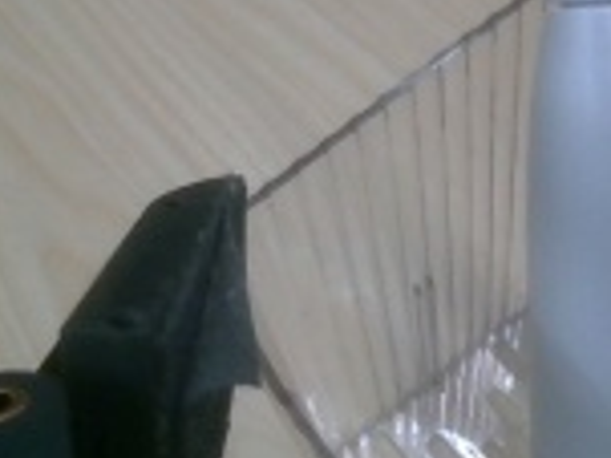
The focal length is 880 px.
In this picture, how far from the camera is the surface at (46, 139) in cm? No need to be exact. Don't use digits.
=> twenty-nine centimetres
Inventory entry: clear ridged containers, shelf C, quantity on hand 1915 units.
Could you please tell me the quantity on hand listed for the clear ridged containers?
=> The listed quantity on hand is 1915 units.
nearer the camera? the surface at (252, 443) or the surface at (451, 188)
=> the surface at (451, 188)
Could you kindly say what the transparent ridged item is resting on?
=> The transparent ridged item is resting on a light wooden-looking surface.
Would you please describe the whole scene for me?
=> A transparent item with ridged lines sits on a pale, wood-look surface. A dark, angular gripper part reaches in from the lower left, and a smooth, pale bluish-grey object fills the right edge. The picture is somewhat blurry.
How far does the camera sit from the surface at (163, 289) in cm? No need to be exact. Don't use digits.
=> eight centimetres
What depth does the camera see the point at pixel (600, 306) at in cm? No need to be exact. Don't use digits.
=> fourteen centimetres
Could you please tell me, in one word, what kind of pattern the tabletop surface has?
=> Woodgrain
